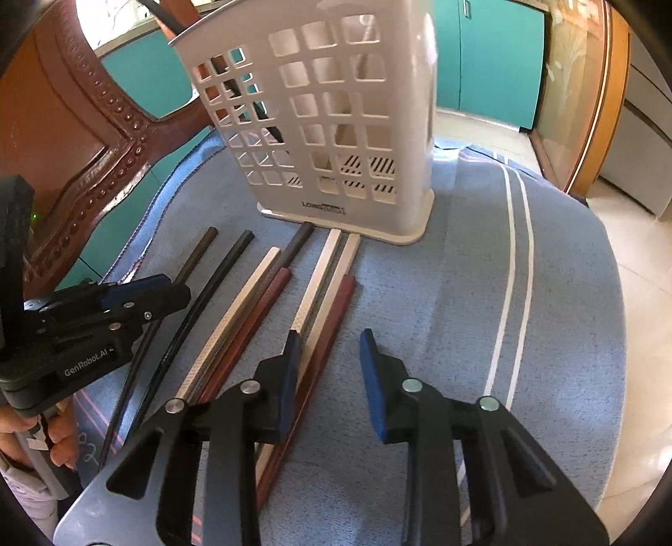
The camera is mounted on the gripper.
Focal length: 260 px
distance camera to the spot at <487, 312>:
118 millimeters
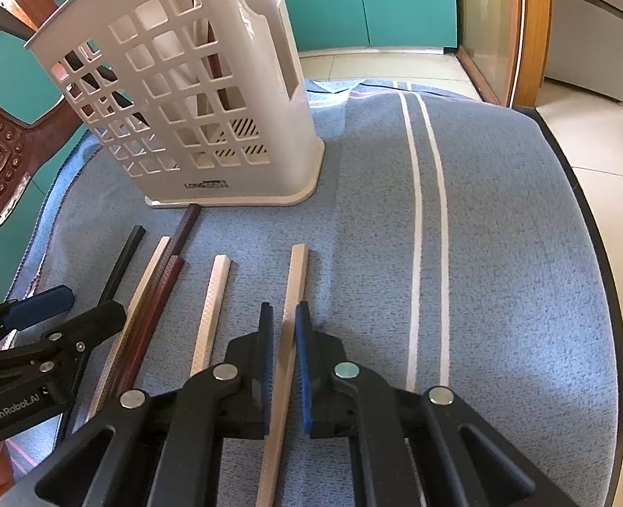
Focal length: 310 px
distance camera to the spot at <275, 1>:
108 millimeters
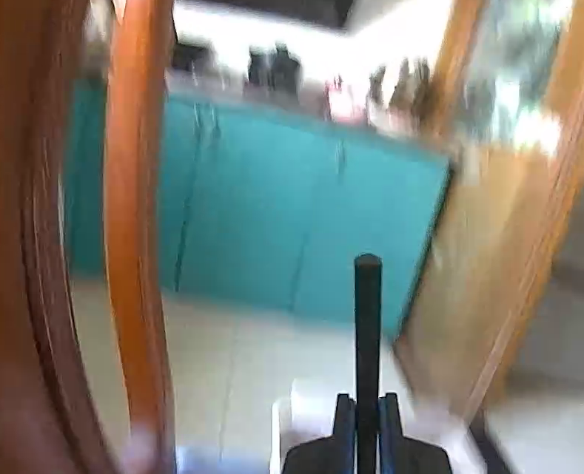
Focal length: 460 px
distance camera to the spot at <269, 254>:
1556 millimeters
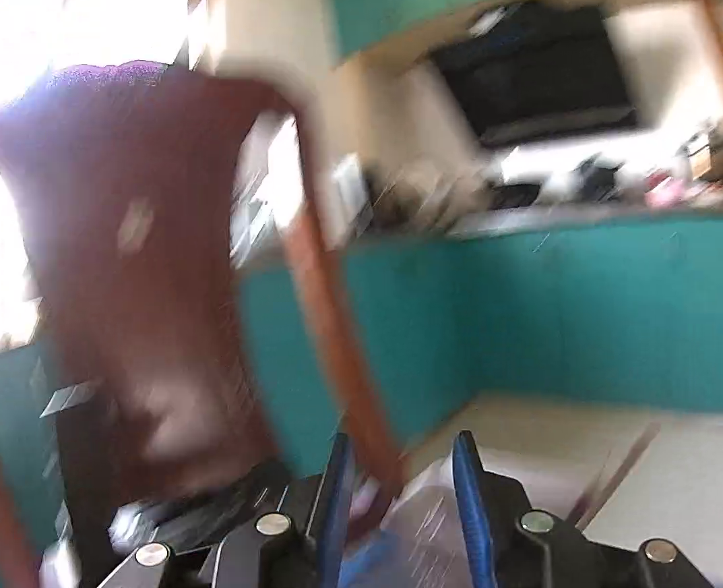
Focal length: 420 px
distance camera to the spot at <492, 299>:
1572 millimeters
